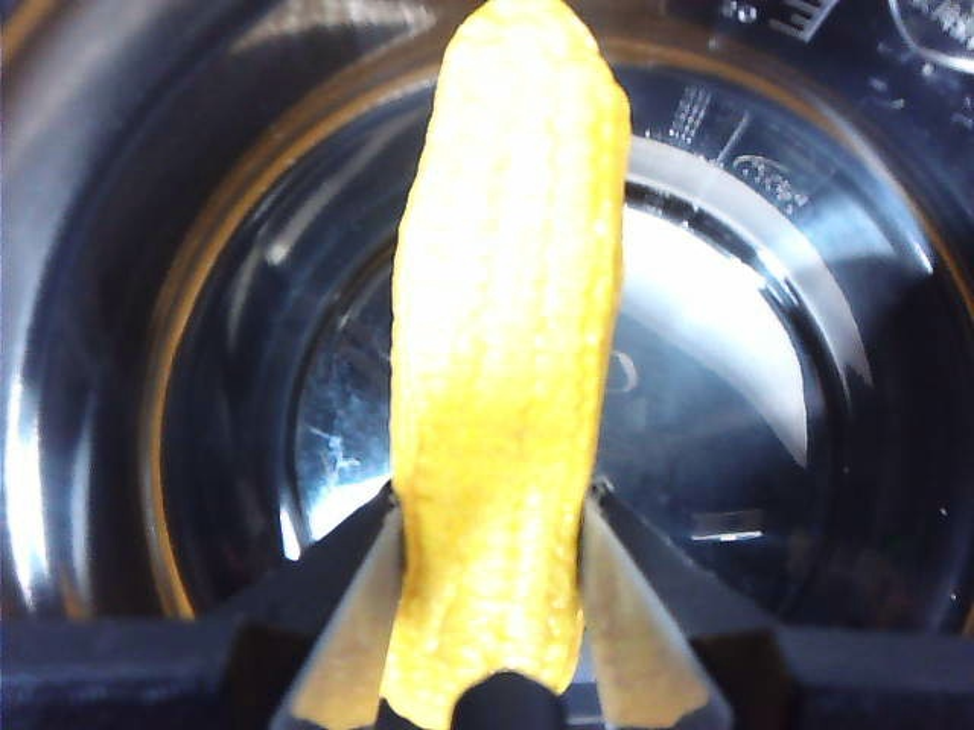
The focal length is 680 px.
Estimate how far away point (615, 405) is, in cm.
18.4
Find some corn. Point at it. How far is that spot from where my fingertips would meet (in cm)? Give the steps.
Where the fingertips would meet: at (498, 494), depth ~ 13.4 cm
Corn: at (509, 254), depth ~ 11.1 cm
Forward = object depth - fingertip depth = 11.1 - 13.4 = -2.3 cm
Right of the fingertips ~ 0.2 cm
Down from the fingertips ~ -4.3 cm
Distance = sqrt(forward**2 + right**2 + down**2) = sqrt((-2.3)**2 + 0.2**2 + (-4.3)**2) = 4.9 cm
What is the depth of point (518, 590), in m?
0.117
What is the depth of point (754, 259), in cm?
17.9
